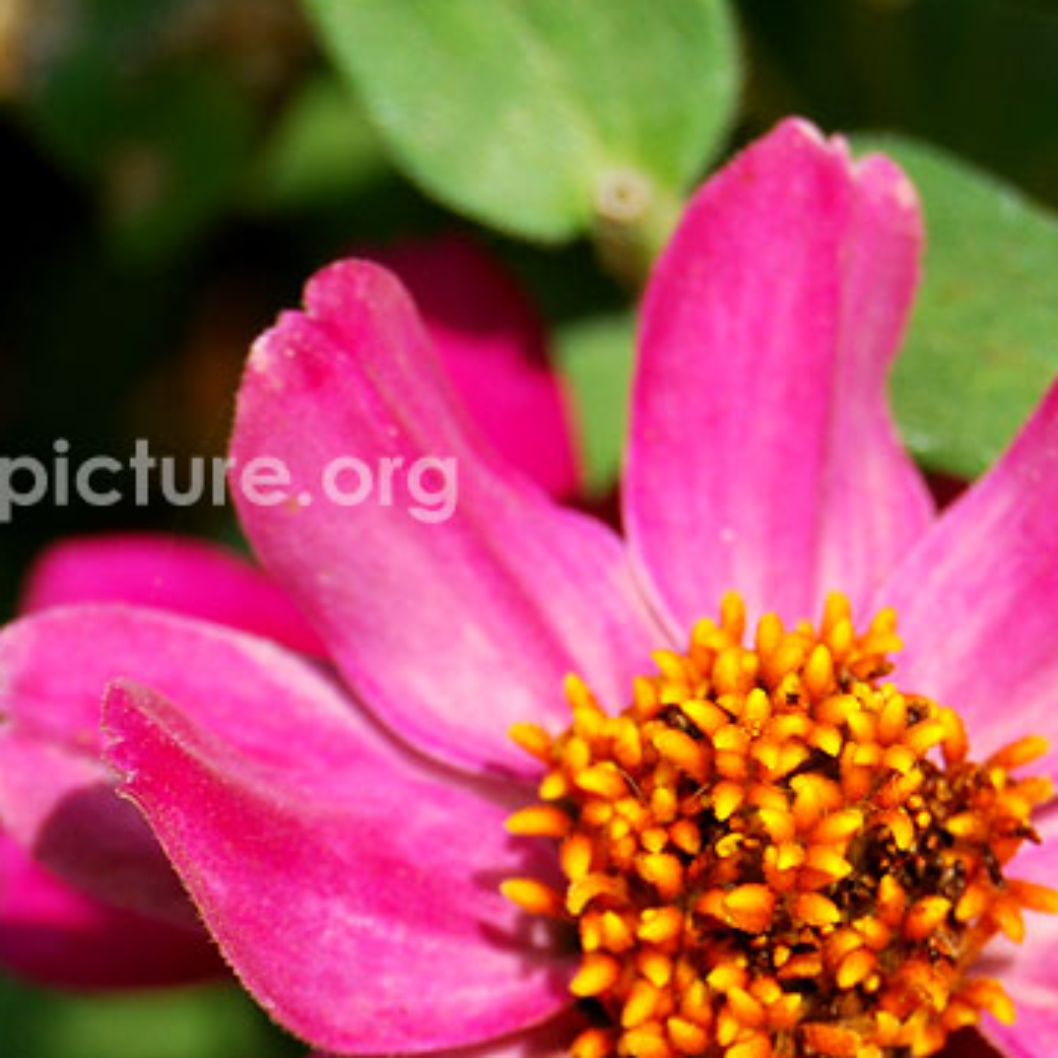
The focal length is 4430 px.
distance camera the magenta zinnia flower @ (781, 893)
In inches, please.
5.3 inches
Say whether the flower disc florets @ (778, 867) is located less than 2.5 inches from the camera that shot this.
no
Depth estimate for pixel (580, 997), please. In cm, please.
13.6 centimeters
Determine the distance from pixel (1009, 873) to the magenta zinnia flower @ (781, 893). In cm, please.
0.9 centimeters
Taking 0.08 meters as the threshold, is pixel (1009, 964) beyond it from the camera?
yes
